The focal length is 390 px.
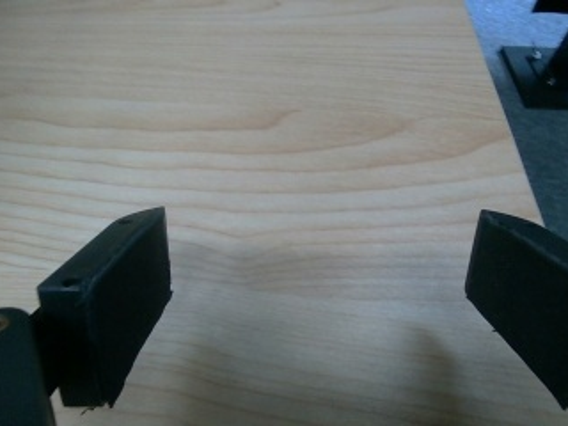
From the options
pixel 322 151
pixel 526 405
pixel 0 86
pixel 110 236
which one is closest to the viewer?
pixel 110 236

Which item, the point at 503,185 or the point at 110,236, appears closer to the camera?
the point at 110,236

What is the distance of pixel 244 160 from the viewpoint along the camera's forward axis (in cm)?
15.1

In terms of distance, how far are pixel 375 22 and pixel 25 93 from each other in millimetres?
181

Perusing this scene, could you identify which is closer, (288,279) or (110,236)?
(110,236)

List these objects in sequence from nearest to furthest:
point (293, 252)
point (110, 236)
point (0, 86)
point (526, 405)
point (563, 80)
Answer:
point (110, 236) → point (526, 405) → point (293, 252) → point (0, 86) → point (563, 80)

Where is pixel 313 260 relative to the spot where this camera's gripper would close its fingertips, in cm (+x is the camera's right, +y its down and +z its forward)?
(0.2, 0.9, 1.3)

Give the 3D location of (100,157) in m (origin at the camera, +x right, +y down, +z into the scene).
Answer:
(-0.074, -0.022, 0.154)

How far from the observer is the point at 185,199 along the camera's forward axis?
5.52 inches

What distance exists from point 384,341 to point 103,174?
11.7 cm

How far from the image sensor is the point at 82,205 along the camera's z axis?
0.139 meters

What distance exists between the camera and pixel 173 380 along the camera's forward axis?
4.09 inches

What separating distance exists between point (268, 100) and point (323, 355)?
113mm

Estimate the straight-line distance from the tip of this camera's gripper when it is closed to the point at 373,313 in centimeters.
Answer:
3.0

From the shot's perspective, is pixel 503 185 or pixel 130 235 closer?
pixel 130 235

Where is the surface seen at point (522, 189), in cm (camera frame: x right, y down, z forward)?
(8.7, -0.9, 14.2)

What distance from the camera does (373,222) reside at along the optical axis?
0.438 ft

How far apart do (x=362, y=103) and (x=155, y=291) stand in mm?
125

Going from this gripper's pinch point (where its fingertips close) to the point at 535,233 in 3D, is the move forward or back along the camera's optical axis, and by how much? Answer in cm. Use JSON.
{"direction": "back", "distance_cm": 3.1}

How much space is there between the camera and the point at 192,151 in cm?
15.5

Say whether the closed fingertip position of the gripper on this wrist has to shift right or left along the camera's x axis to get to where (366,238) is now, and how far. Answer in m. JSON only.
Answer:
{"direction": "right", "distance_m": 0.020}

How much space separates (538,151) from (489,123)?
105.0 centimetres

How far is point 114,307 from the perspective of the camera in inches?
2.74

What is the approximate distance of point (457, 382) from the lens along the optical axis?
0.339 feet

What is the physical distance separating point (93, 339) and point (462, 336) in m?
0.096

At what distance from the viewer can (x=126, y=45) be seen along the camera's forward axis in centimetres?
20.1

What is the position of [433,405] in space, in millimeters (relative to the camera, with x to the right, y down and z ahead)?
(39, 50, 100)
